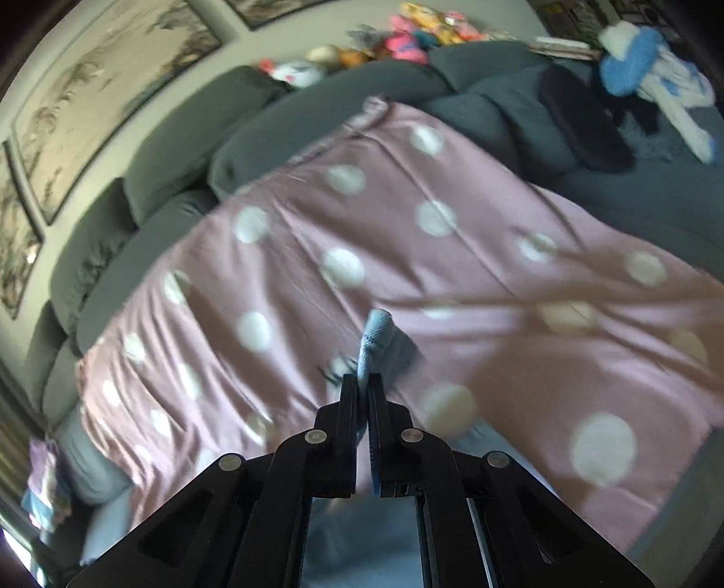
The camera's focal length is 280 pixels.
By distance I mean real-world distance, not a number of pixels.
Distance (the point at (271, 301), the point at (246, 482)):
42.9 centimeters
nearest to cam (the point at (246, 482)|the point at (357, 334)):
the point at (246, 482)
estimated depth of the point at (581, 305):
25.1 centimeters
lens-to-point at (501, 333) distance:
31.9 centimeters
